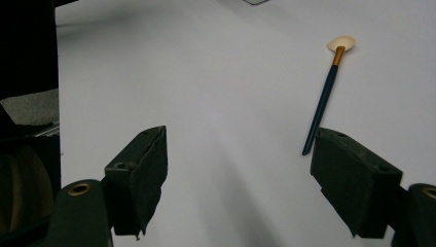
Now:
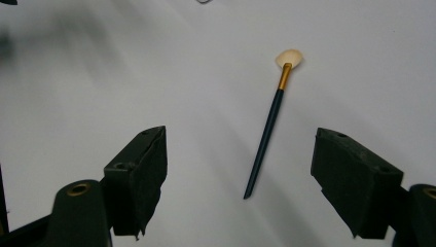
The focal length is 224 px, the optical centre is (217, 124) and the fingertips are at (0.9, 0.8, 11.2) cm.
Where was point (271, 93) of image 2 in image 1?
[324, 71]
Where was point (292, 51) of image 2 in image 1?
[345, 38]
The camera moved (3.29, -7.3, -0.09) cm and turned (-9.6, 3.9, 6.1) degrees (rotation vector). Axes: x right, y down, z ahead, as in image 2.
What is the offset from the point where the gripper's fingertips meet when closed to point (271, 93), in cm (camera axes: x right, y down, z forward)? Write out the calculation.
Same point in image 1: (324, 71)
Lens distortion: small
Corrected for the turn = (324, 71) rotated by (9.6, -3.9, -6.1) degrees = (303, 21)
Shift in y = 21 − 93 = -72 px
Pixels from centre = 21 − 124 = -103 px
Depth = (focal length × move down − pixels from centre × move ahead) / shift = (224 × (-7.3) − (-103) × (-0.09)) / (-72) = (-1635.2 − 9.27) / (-72) = -1644.47 / (-72) = 22.8 cm
Right of the camera = (x − centre x) × depth / focal length = (271 − 217) × 22.8 / 224 = 5.5 cm
Down from the camera = (y − centre y) × depth / focal length = (93 − 124) × 22.8 / 224 = -3.2 cm
From the fingertips = (right, down, depth) − fingertips = (5.5, -3.2, 22.8) − (0.9, 0.8, 11.2) = (4.6, -4.0, 11.6) cm
Would closing now pinch that exact spot? no
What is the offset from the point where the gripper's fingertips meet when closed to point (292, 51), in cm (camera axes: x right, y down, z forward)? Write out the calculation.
Same point in image 1: (345, 38)
Lens distortion: small
Corrected for the turn = (345, 38) rotated by (9.6, -3.9, -6.1) degrees = (323, -18)
Shift in y = -18 − 51 = -69 px
Pixels from centre = -18 − 124 = -142 px
Depth = (focal length × move down − pixels from centre × move ahead) / shift = (224 × (-7.3) − (-142) × (-0.09)) / (-69) = (-1635.2 − 12.78) / (-69) = -1647.98 / (-69) = 23.9 cm
Right of the camera = (x − centre x) × depth / focal length = (292 − 217) × 23.9 / 224 = 8.0 cm
Down from the camera = (y − centre y) × depth / focal length = (51 − 124) × 23.9 / 224 = -7.8 cm
From the fingertips = (right, down, depth) − fingertips = (8.0, -7.8, 23.9) − (0.9, 0.8, 11.2) = (7.1, -8.6, 12.7) cm
Would closing now pinch that exact spot? no
